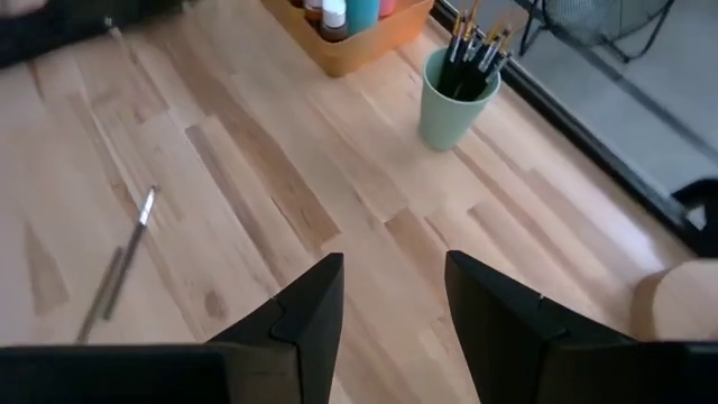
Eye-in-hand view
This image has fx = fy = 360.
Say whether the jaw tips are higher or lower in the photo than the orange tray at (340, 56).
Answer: Lower
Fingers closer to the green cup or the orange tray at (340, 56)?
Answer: The green cup
